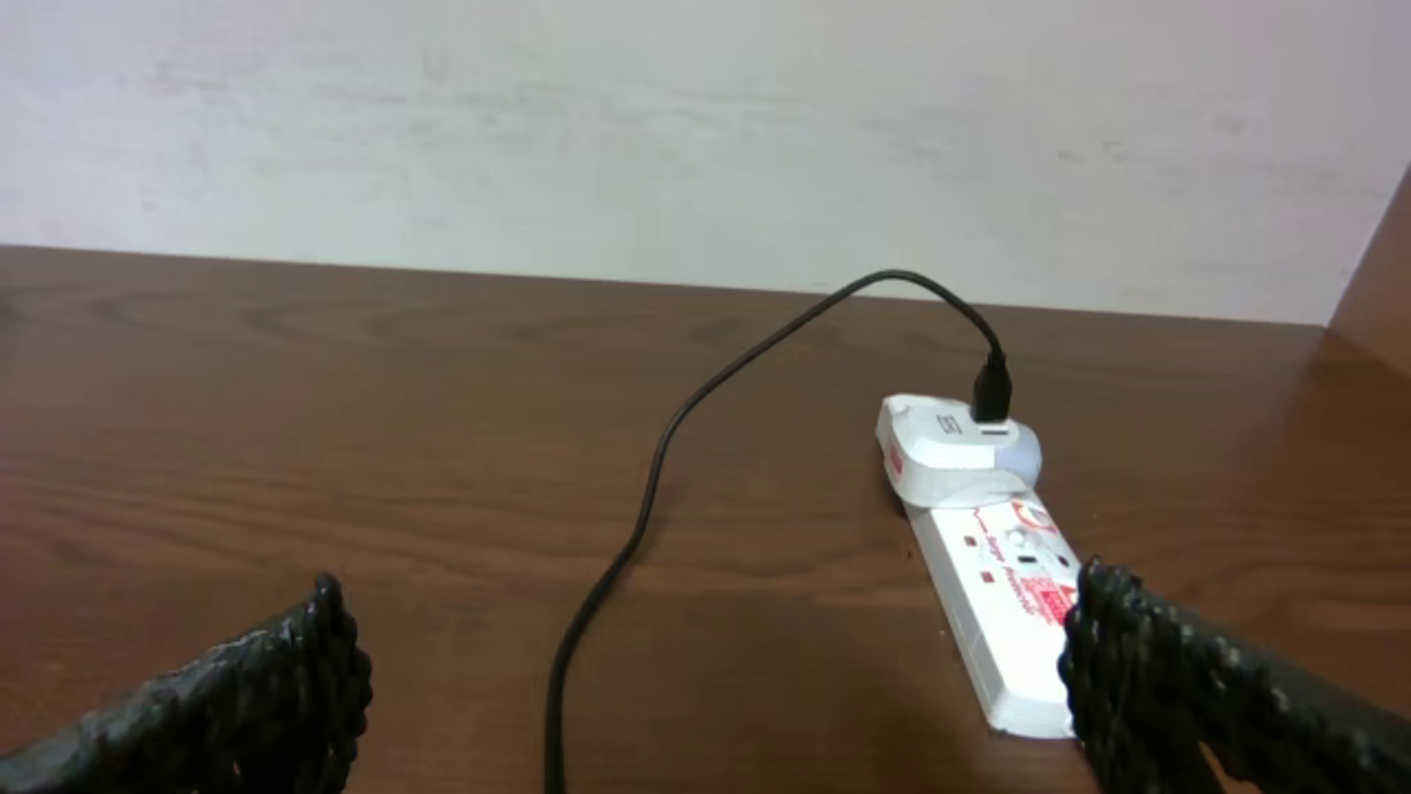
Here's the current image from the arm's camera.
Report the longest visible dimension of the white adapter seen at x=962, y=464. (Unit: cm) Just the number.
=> 15.2
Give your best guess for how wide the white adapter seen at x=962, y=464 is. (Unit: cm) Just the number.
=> 6.2
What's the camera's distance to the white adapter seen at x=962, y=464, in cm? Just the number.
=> 32.9
